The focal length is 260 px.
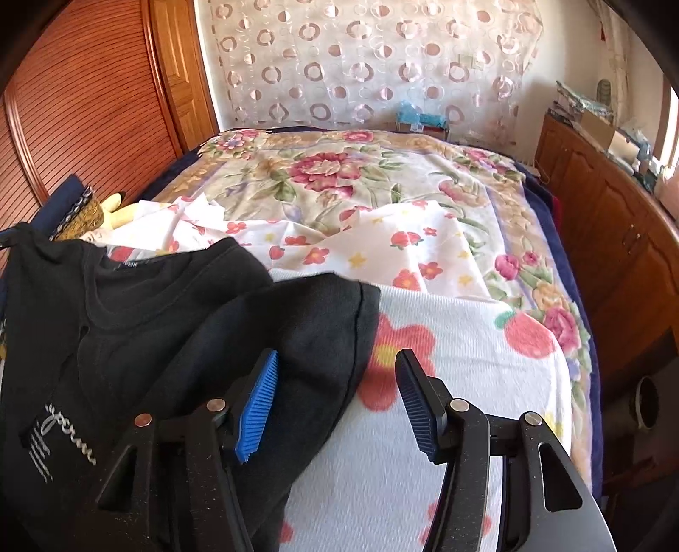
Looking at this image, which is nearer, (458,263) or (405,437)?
(405,437)

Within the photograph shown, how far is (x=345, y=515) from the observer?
0.086 m

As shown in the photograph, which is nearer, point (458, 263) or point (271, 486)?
point (271, 486)

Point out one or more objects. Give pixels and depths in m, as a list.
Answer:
- floral bedspread [422,180]: 0.739 m

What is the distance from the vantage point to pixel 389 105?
1.357 m

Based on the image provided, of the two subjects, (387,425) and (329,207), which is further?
(329,207)

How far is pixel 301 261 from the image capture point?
0.485m

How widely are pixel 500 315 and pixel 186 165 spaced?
115.0 centimetres

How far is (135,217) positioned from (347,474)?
69.2 cm

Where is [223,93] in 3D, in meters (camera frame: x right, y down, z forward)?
(-0.874, -1.531, 1.475)

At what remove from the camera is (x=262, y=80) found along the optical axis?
53.82 inches

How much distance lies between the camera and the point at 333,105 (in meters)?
1.450

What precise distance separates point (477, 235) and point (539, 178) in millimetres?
1315

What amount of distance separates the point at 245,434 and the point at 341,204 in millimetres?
651

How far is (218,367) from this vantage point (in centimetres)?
11.9

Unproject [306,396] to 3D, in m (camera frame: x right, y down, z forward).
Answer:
(-0.013, 0.046, 0.109)

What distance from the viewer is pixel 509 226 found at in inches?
23.26

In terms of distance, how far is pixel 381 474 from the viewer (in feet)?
0.322
